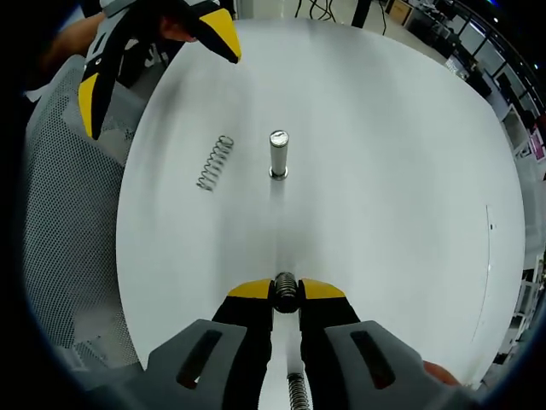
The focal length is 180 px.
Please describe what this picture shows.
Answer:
A gripper with yellow-tipped jaws holds a small part above a white tabletop on which a coiled spring and an upright shiny cylindrical piece rest, while another yellow-tipped gripper is visible at the upper left.
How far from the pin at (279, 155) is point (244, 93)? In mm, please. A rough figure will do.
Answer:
about 123 mm
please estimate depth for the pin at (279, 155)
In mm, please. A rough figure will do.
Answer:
about 118 mm
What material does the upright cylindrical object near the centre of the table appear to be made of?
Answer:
It appears to be made of shiny metal.
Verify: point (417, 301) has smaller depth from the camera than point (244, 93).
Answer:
yes
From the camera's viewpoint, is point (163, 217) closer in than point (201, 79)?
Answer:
yes
